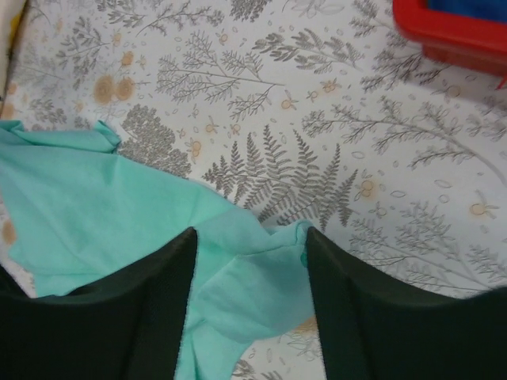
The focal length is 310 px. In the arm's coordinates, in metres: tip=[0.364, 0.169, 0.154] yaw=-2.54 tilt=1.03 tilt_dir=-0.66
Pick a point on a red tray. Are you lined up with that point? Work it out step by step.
Red tray: at (469, 43)
Spot straight below the gripper: (285, 230)
Gap right in the image ≈ 0.100 m
Gap up in the image ≈ 0.100 m
Image right, in the arm's axes = (cos(yaw), sin(yaw)) = (cos(-2.54), sin(-2.54)) = (-0.824, -0.566)
Image up, in the arm's axes = (-sin(yaw), cos(yaw)) = (0.566, -0.824)
Move = gap right × image right + gap up × image up = 0.100 × (-0.824, -0.566) + 0.100 × (0.566, -0.824) = (-0.026, -0.139) m
New position = tip + move = (0.364, 0.169) + (-0.026, -0.139) = (0.338, 0.030) m
Length of the move = √((-0.026)² + (-0.139)²) = 0.141 m
Lined up (within 0.02 m)? 0.141 ≥ 0.02, so no
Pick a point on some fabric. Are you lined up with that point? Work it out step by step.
Fabric: at (90, 210)
Spot straight below the gripper: (285, 230)
Gap right in the image ≈ -0.269 m
Gap up in the image ≈ 0.016 m
Image right, in the arm's axes = (cos(yaw), sin(yaw)) = (cos(-2.54), sin(-2.54)) = (-0.824, -0.566)
Image up, in the arm's axes = (-sin(yaw), cos(yaw)) = (0.566, -0.824)
Move = gap right × image right + gap up × image up = -0.269 × (-0.824, -0.566) + 0.016 × (0.566, -0.824) = (0.231, 0.139) m
New position = tip + move = (0.364, 0.169) + (0.231, 0.139) = (0.595, 0.308) m
Length of the move = √(0.231² + 0.139²) = 0.270 m
Lined up (within 0.02 m)? 0.270 ≥ 0.02, so no
